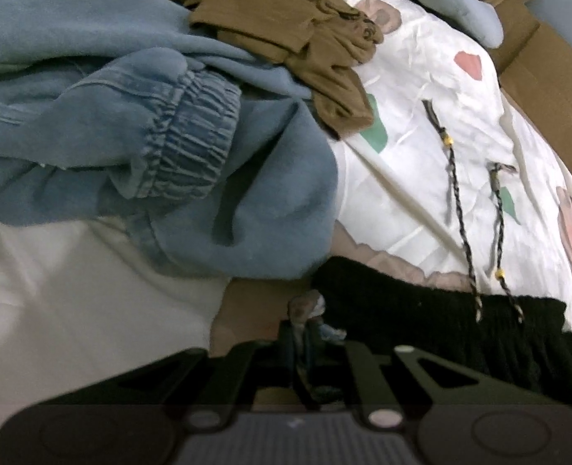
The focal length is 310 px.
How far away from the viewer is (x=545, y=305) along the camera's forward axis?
0.22 metres

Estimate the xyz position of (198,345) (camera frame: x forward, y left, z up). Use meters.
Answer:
(0.174, 0.054, -0.068)

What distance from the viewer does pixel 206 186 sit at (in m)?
0.19

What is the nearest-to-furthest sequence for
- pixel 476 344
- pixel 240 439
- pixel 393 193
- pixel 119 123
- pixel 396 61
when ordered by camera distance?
pixel 240 439
pixel 119 123
pixel 476 344
pixel 393 193
pixel 396 61

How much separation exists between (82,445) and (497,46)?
735mm

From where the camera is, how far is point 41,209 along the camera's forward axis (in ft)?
0.57

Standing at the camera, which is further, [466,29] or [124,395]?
[466,29]

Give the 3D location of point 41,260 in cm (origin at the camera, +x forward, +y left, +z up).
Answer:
(16.7, 17.5, -1.6)

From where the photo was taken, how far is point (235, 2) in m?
0.19

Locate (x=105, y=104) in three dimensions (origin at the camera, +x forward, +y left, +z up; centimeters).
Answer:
(13.9, 10.1, 7.3)

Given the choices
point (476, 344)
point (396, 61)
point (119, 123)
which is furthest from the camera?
point (396, 61)

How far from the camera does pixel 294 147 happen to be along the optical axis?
0.673 feet

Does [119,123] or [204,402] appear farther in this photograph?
[119,123]

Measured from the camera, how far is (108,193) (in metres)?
0.19

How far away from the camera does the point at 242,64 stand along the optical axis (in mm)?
216

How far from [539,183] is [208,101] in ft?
1.54

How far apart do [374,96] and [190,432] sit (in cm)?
34.4

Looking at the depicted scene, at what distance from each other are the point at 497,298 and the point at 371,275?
142 millimetres

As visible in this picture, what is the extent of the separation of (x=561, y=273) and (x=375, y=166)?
0.31 m

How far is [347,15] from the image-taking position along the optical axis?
309mm

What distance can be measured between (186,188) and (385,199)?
0.556 ft

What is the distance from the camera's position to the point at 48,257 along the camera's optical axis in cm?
16.9

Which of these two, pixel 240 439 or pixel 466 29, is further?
pixel 466 29
